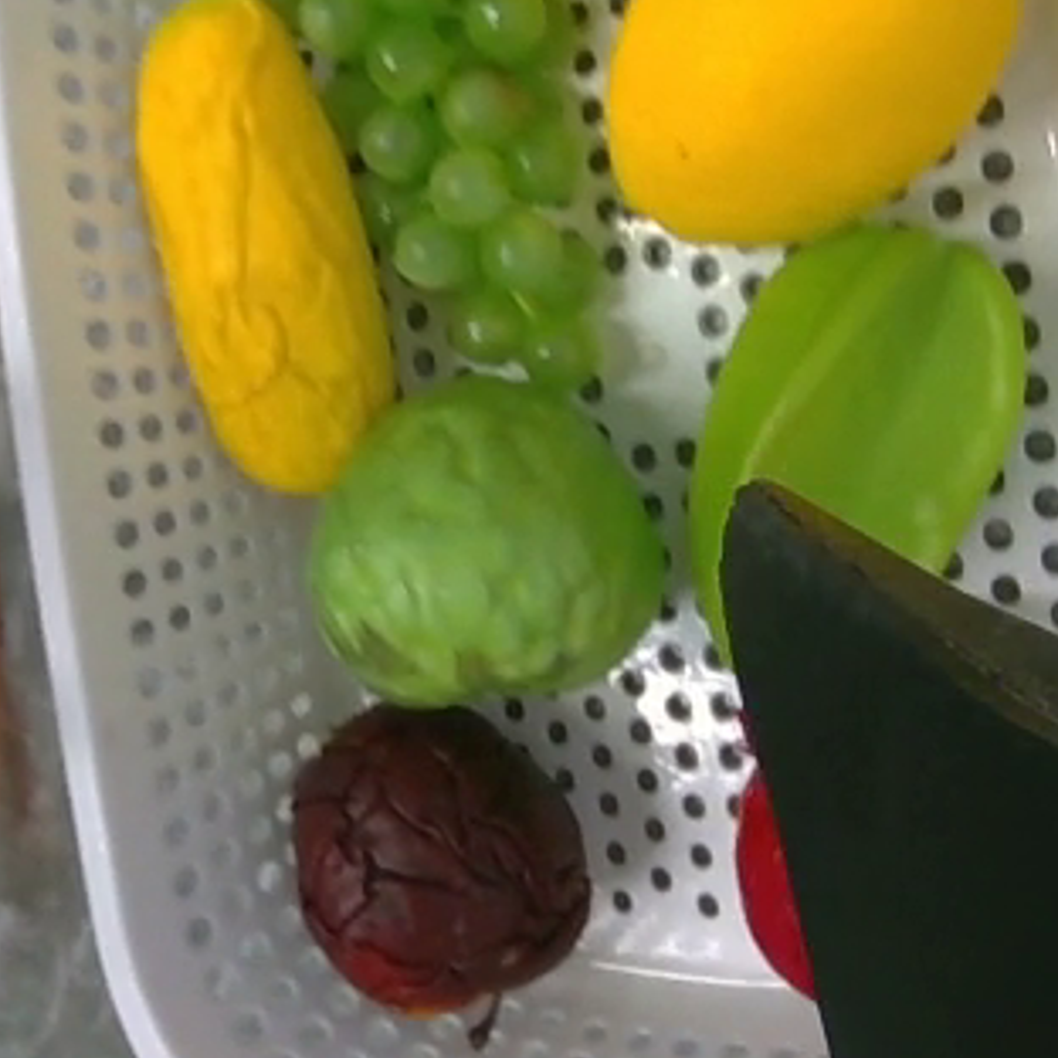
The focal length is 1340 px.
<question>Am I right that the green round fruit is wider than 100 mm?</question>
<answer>No</answer>
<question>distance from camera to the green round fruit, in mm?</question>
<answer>About 260 mm</answer>
